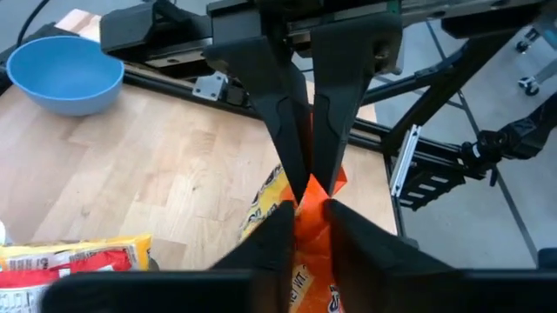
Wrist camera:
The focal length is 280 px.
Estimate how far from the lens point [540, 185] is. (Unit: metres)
2.309 metres
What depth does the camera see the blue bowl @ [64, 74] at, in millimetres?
484 millimetres
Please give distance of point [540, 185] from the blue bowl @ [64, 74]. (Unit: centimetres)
313.9 centimetres
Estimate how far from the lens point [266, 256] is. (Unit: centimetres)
6.4 centimetres
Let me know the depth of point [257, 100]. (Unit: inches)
4.7 inches
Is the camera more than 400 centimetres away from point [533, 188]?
no
